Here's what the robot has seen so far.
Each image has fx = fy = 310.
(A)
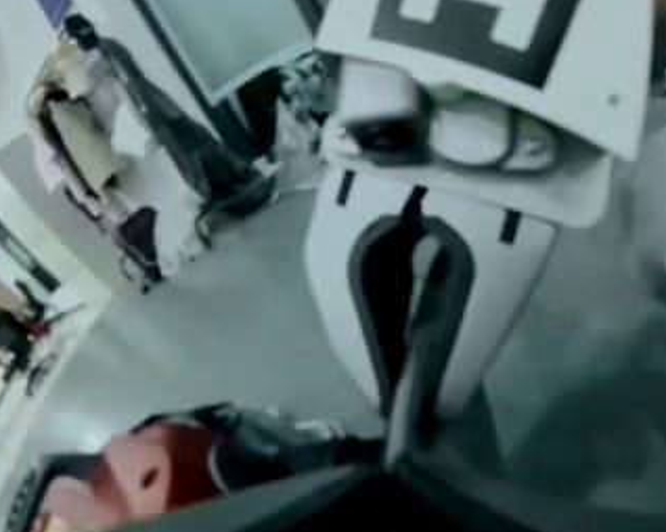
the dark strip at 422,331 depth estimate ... 14.5 cm.
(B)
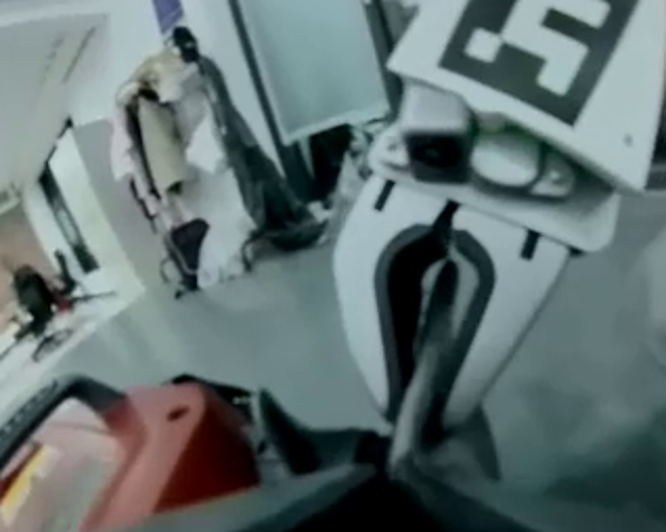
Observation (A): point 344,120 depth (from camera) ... 10.9 cm.
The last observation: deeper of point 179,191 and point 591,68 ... Point 179,191.
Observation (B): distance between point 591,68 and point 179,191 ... 224.9 cm.
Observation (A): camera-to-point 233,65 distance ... 177.6 cm.
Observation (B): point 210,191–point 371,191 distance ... 201.3 cm.
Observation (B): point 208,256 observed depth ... 181.8 cm.
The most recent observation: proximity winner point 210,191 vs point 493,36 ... Point 493,36.
